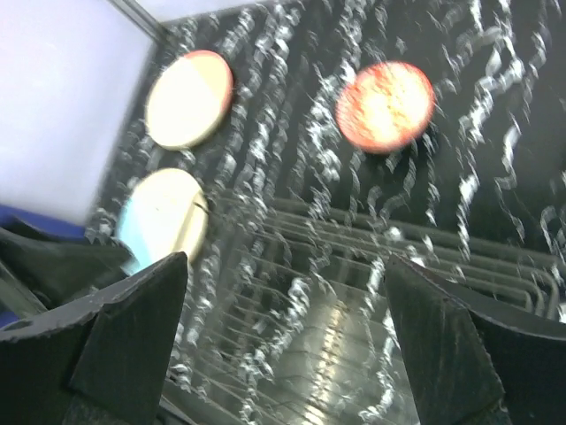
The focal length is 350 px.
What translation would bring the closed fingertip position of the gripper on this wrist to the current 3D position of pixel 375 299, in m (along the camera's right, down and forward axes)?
(0.110, 0.082, 0.273)

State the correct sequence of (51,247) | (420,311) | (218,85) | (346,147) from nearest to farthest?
(420,311), (51,247), (346,147), (218,85)

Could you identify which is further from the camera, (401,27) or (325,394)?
(401,27)

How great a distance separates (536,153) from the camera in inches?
15.14

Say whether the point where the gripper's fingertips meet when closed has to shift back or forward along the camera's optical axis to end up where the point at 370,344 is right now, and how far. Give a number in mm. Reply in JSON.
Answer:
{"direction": "forward", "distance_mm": 261}

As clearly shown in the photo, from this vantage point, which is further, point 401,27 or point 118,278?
point 401,27

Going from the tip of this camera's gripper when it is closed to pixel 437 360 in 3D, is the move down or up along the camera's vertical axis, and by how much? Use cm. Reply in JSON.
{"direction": "down", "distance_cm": 2.1}

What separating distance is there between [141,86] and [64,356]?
0.84m

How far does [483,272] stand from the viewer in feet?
1.24

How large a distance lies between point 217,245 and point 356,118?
0.29 meters

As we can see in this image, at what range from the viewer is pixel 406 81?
41.9 centimetres

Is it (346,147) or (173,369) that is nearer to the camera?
(346,147)

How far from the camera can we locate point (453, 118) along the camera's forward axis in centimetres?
43.9

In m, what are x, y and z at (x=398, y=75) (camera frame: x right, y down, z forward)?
(0.139, -0.174, 0.427)

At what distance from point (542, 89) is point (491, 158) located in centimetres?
9.8

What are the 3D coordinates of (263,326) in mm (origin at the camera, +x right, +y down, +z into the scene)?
(-33, 153, 482)

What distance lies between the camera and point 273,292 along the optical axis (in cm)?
48.9

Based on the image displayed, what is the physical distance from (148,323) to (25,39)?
761mm

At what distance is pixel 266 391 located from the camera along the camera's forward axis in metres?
0.45

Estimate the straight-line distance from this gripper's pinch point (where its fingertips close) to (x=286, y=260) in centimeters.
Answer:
34.7

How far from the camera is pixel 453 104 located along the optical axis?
0.44 meters

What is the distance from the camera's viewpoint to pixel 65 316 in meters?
0.08

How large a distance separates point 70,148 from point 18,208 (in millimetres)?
155

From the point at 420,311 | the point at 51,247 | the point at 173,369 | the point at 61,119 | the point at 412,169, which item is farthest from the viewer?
the point at 61,119

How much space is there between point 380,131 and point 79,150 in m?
0.63

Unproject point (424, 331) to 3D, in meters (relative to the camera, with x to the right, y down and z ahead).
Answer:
(0.042, 0.035, 0.106)

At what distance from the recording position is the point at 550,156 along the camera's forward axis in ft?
1.24
